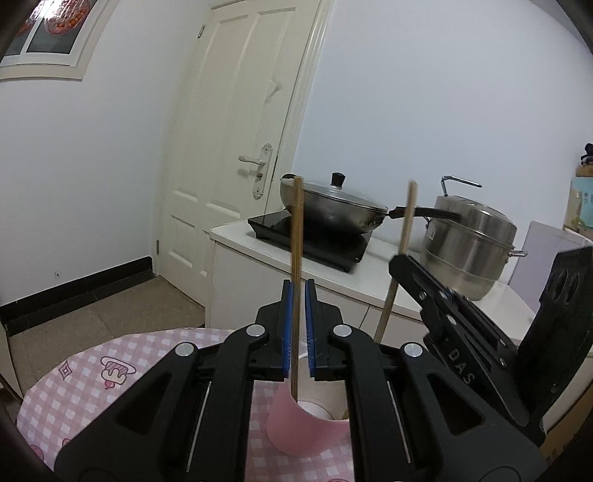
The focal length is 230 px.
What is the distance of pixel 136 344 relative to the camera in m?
0.227

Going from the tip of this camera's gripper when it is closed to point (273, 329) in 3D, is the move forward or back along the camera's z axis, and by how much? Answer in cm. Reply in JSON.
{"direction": "back", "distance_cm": 5.1}

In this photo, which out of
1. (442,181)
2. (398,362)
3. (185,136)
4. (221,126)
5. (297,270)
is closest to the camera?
(398,362)

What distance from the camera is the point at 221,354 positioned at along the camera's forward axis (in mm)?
61

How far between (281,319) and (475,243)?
1.774 ft

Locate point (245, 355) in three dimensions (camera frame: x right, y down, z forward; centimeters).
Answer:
(-1.7, 3.9, 6.3)

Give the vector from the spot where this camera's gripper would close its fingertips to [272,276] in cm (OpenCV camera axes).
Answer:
(-5.5, 6.3, 34.5)

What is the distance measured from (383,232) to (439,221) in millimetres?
333

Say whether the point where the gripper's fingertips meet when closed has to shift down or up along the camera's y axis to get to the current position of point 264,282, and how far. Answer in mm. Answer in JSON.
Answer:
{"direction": "down", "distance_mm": 80}

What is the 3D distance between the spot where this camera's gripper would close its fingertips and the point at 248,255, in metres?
0.373

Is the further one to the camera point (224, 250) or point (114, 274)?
point (114, 274)

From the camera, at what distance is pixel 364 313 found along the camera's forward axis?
1.358 feet

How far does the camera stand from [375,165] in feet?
2.660

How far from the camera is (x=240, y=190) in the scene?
1.054m

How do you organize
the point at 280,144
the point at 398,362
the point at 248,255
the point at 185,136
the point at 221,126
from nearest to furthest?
the point at 398,362 → the point at 248,255 → the point at 280,144 → the point at 221,126 → the point at 185,136

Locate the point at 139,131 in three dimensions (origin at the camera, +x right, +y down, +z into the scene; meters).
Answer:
(-0.965, -0.593, 1.052)

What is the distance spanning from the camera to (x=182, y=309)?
4.063ft

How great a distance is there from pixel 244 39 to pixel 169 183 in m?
0.968

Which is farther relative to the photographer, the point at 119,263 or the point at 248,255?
the point at 119,263

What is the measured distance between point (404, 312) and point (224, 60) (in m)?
1.390

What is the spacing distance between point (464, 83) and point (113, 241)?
203.0 centimetres

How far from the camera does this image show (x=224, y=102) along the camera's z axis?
101.0 centimetres

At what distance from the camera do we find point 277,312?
0.088 m

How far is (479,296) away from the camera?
0.447m

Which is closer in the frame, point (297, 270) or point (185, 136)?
point (297, 270)

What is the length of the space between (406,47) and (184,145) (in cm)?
124.6

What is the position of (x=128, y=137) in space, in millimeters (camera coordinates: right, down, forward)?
(-1007, -543, 999)
